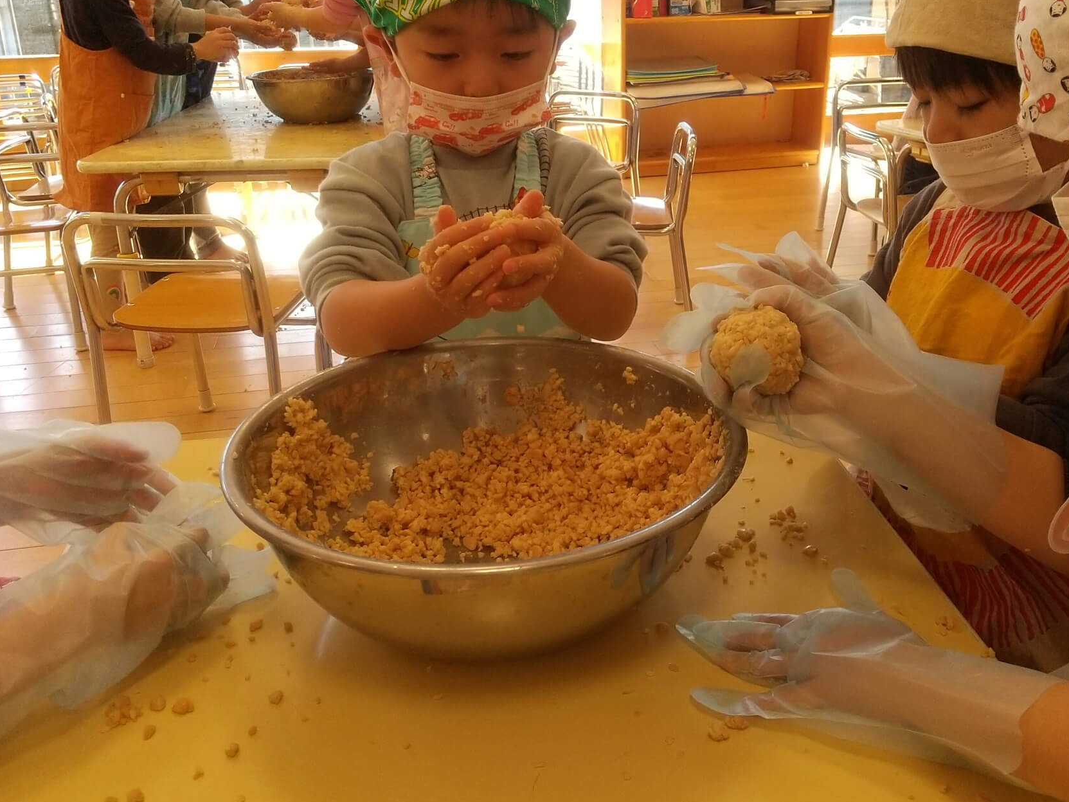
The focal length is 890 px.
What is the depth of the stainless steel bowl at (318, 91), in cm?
280.1
